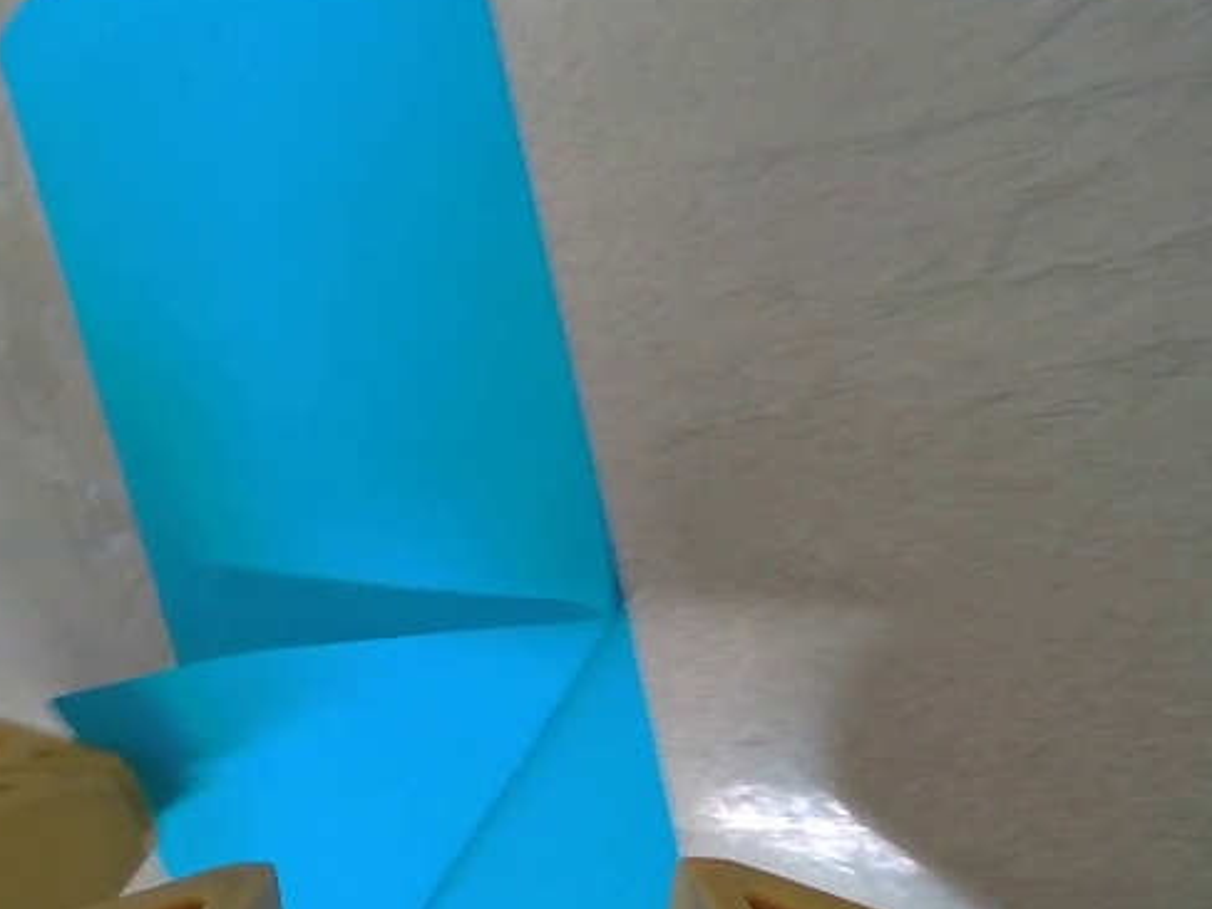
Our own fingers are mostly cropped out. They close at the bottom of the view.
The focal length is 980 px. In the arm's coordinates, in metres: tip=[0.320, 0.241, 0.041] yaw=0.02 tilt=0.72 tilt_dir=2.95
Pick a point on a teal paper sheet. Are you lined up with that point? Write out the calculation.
Teal paper sheet: pixel (403, 714)
Going straight down, the gripper lands at: (644, 780)
Error right in the image ≈ -0.039 m
Error up in the image ≈ -0.004 m
Image right, in the arm's axes = (cos(yaw), sin(yaw)) = (cos(0.02), sin(0.02)) = (1.000, 0.020)
Image up, in the arm's axes = (-sin(yaw), cos(yaw)) = (-0.020, 1.000)
Move = error right × image right + error up × image up = -0.039 × (1.000, 0.020) + (-0.004) × (-0.020, 1.000) = (-0.039, -0.005) m
Goal = tip + move = (0.320, 0.241) + (-0.039, -0.005) = (0.281, 0.236) m
Distance to move = √((-0.039)² + (-0.005)²) = 0.039 m
Lined up (within 0.02 m)? 0.039 ≥ 0.02, so no
